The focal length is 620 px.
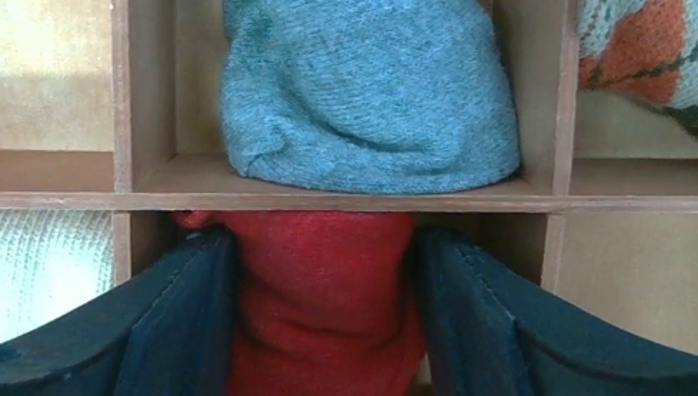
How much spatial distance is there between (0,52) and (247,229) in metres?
0.082

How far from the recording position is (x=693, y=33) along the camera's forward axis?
0.374 feet

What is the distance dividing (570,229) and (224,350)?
97 mm

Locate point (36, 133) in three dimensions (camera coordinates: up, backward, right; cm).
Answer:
(1.6, -15.5, -7.9)

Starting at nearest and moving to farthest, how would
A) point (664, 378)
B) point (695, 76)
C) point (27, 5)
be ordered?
point (664, 378) → point (695, 76) → point (27, 5)

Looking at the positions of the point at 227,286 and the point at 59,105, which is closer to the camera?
the point at 227,286

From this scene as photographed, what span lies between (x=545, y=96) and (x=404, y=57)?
30 millimetres

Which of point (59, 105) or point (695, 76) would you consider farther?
point (59, 105)

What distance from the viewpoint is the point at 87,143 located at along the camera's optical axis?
6.16 inches

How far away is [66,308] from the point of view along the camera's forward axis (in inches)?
4.84

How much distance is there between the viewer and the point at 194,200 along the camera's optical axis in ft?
0.385

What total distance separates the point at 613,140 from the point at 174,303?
0.400ft

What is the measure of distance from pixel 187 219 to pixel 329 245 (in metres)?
0.031

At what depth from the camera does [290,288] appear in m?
0.127

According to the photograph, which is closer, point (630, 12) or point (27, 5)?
point (630, 12)

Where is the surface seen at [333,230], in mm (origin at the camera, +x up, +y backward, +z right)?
(-6, -121, -3)

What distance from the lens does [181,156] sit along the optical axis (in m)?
0.152

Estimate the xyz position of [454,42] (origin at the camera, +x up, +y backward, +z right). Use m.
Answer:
(0.030, -0.118, 0.020)

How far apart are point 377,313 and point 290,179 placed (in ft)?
0.117

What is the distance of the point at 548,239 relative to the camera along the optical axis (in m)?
0.124

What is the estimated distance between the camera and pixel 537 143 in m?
0.127

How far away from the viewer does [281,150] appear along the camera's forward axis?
126 millimetres

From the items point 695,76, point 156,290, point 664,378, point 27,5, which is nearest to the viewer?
point 664,378
